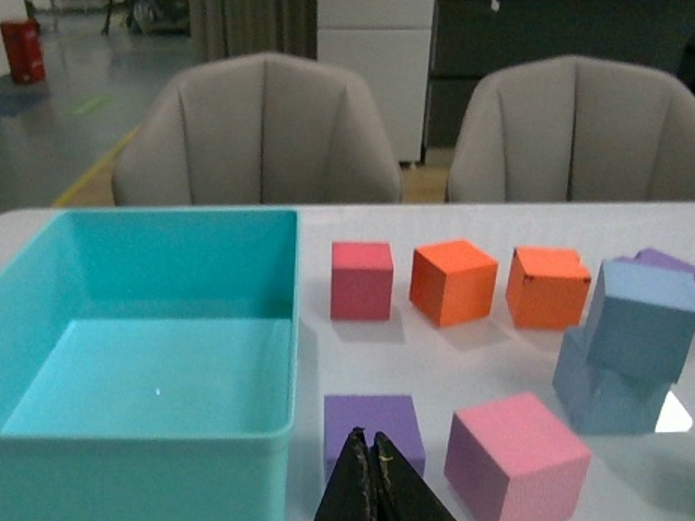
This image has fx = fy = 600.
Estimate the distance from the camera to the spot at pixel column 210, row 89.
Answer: It's about 104.0 cm away.
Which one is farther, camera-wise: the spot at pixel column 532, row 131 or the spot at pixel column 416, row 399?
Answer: The spot at pixel column 532, row 131 sits farther back.
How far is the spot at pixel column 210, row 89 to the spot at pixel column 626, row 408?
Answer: Somewhere around 84.0 cm.
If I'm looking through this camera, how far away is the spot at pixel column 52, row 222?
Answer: It's about 53.6 cm away.
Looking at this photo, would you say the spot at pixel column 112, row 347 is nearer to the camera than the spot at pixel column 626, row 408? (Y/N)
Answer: N
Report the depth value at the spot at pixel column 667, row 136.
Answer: Roughly 110.5 cm.
